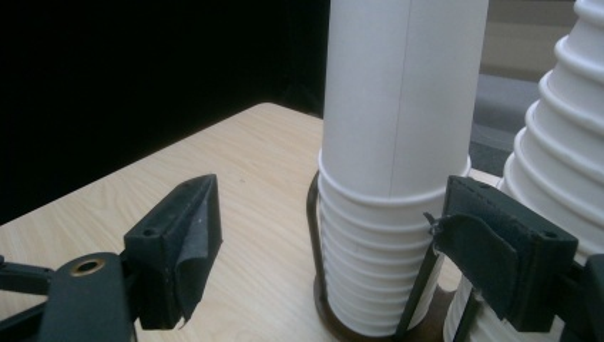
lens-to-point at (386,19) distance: 125mm
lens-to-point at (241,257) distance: 328mm
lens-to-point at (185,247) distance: 72mm
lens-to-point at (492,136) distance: 1536mm
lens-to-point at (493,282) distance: 74mm
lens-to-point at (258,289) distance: 293mm
